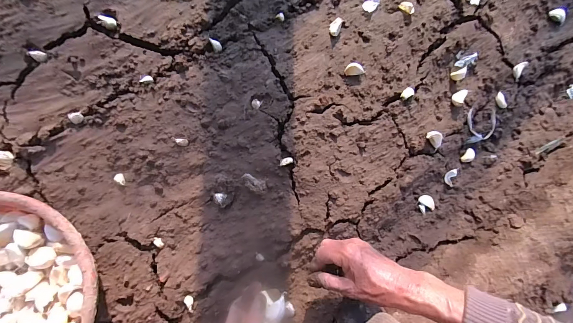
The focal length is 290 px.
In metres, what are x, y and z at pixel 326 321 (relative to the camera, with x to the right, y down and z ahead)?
(0.066, 0.260, 0.471)

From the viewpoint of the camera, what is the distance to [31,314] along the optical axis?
384 mm

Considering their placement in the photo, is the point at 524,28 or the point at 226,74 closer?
the point at 226,74

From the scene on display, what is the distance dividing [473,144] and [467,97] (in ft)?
0.319

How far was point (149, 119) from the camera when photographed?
0.485m

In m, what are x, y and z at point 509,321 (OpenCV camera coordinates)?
(0.224, 0.160, 0.290)

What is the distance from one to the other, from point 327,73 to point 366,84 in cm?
7.2

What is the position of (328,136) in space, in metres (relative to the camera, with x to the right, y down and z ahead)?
(0.071, -0.042, 0.495)

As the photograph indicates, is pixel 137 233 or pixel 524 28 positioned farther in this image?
pixel 524 28

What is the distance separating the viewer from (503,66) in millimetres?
562

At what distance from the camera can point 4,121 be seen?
432mm

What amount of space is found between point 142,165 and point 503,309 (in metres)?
0.517

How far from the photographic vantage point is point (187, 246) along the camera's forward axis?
48.0 cm

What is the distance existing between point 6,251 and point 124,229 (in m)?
0.144

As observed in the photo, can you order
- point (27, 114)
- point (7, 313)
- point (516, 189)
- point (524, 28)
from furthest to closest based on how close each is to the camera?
point (524, 28), point (516, 189), point (27, 114), point (7, 313)

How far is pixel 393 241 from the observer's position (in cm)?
52.5

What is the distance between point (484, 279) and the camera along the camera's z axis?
46.9 cm

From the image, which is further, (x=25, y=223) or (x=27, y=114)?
(x=27, y=114)

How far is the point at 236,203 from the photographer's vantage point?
19.62 inches

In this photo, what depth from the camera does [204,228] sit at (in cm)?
48.8

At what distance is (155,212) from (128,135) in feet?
0.440

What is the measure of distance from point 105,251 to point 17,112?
0.248 m

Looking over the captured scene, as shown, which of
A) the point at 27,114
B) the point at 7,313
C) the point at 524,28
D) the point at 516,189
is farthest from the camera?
the point at 524,28
